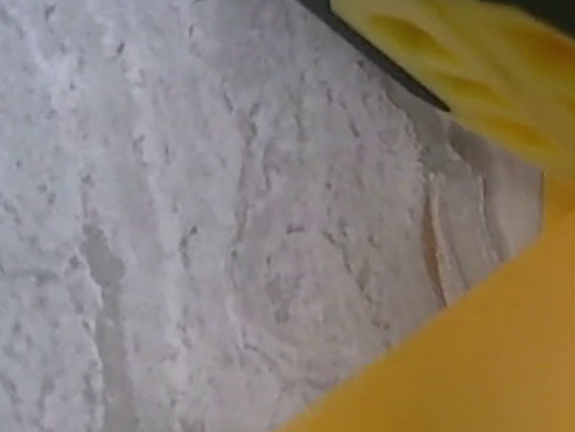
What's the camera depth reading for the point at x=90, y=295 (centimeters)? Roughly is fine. 14 centimetres
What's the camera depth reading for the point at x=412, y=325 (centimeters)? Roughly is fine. 14 centimetres
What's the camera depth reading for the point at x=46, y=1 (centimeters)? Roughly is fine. 15 centimetres
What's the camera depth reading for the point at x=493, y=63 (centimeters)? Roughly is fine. 8 centimetres
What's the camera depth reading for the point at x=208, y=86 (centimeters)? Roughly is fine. 15 centimetres
